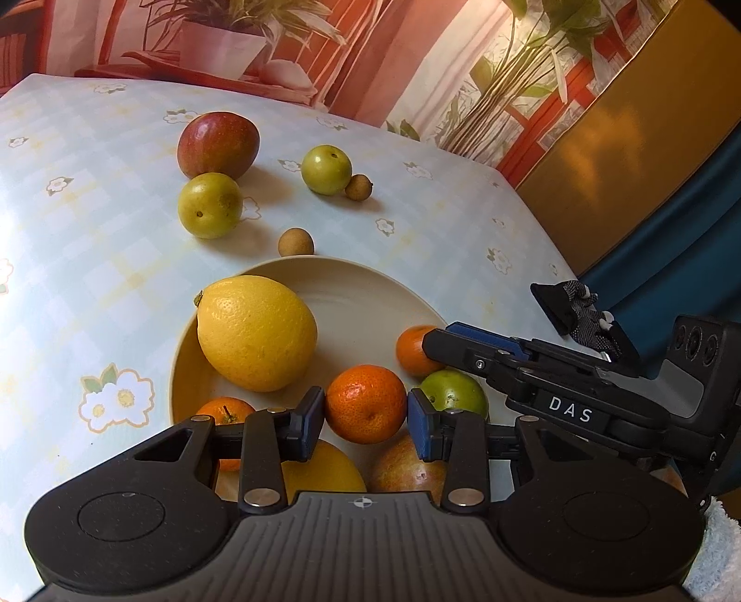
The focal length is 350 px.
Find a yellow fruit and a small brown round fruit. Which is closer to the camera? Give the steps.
Yellow fruit: pixel (255, 329), depth ≈ 14.9 cm
Small brown round fruit: pixel (294, 241), depth ≈ 23.7 cm
Comparison: 14.9 < 23.7
Closer: yellow fruit
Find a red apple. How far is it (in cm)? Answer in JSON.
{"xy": [220, 141], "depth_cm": 22.3}
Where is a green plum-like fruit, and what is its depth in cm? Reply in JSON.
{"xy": [325, 166], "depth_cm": 28.6}
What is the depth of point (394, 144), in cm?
46.8
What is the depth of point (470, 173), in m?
0.54
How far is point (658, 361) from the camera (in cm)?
51.9
